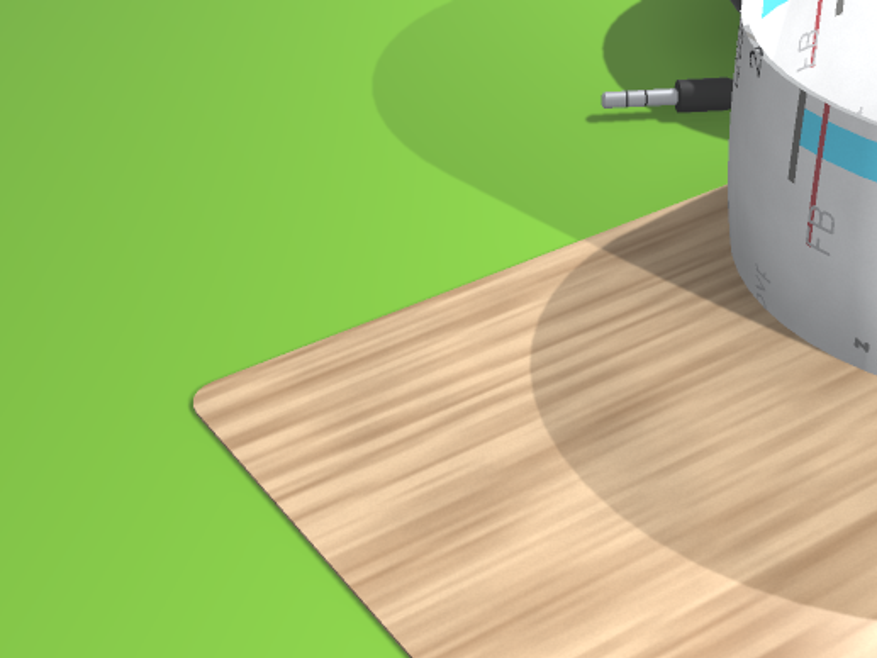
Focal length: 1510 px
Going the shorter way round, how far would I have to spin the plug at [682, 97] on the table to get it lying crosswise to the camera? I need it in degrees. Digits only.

5

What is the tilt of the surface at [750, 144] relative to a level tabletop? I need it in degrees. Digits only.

88

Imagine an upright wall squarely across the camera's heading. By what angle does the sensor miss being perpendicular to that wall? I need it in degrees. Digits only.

55

